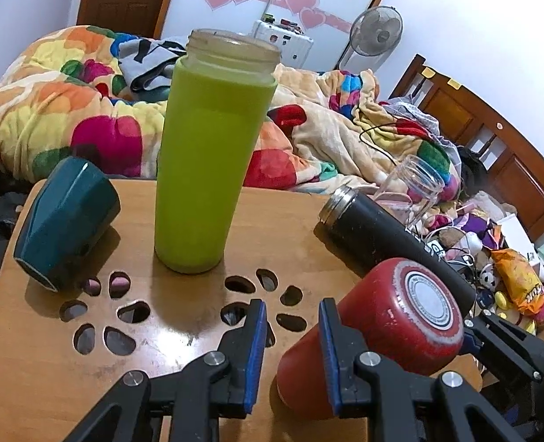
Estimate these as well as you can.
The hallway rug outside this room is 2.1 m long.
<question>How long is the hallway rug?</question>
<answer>2.1 m</answer>
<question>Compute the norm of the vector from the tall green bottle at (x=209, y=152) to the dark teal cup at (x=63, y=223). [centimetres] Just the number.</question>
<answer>11.8</answer>
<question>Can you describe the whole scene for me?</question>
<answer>A wooden table holds several containers, including a tall green one, a dark teal one, a shiny red one and a black one lying on its side, and dark gripper fingers reach in from the bottom. Behind the table is a bed with colorful, rumpled bedding, with a fan and pink heart decorations by the far wall. A pile of small assorted items lies to the right.</answer>
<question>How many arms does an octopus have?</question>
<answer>An octopus has eight arms.</answer>
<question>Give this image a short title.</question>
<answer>Gripper at a table of colorful containers</answer>
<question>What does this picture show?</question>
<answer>It shows a gripper's dark fingers close to a red container on a wooden table, with other containers nearby and a messy bed in the background.</answer>
